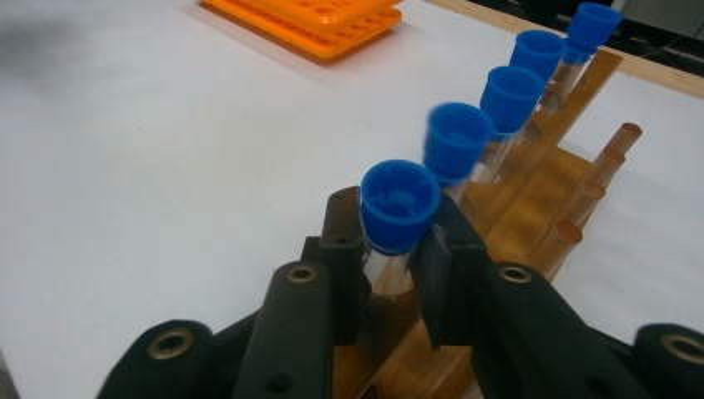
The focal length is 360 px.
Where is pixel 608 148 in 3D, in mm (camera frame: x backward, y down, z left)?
(-167, -23, -120)

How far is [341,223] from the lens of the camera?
8.4 cm

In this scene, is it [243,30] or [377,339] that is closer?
[377,339]

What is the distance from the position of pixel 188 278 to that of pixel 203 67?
23.0 centimetres

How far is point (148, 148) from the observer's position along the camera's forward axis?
0.875 ft

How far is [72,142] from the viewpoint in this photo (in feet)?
0.886

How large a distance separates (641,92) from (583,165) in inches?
6.55

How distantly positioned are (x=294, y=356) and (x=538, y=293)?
0.044 metres

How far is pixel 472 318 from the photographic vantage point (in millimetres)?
77

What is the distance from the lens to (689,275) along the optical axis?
0.672ft

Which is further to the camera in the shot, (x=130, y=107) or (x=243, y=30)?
(x=243, y=30)

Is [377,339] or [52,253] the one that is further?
[52,253]

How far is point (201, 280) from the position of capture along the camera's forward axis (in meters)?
0.198

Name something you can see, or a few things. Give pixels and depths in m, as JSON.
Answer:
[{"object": "wooden tube rack", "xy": [532, 206], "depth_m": 0.218}, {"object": "orange tube rack", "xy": [324, 20], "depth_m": 0.313}]

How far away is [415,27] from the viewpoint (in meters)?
0.414

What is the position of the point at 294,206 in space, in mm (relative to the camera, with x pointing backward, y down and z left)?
(-234, 5, 37)

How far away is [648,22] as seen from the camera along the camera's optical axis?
4.385ft

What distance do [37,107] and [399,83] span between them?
12.14 inches
